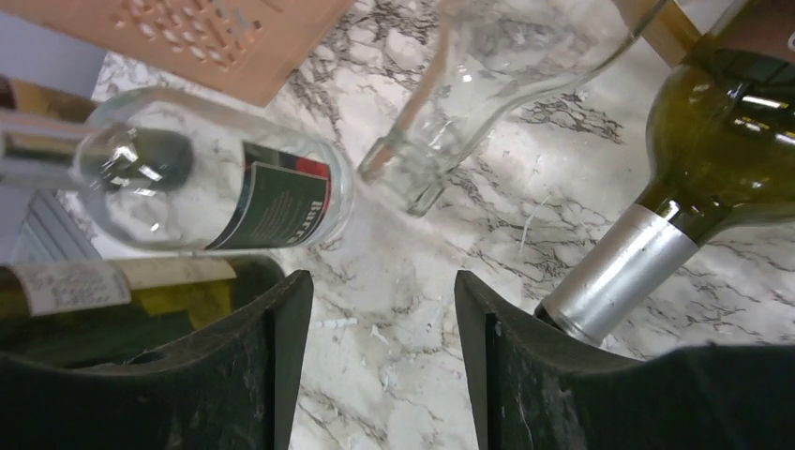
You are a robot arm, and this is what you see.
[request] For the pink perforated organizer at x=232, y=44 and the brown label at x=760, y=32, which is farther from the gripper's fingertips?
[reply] The pink perforated organizer
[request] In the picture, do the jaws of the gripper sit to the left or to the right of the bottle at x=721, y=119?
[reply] Left
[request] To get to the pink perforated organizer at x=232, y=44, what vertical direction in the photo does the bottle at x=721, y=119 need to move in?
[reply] Up
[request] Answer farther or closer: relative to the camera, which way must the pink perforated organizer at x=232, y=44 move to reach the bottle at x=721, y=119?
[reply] Closer
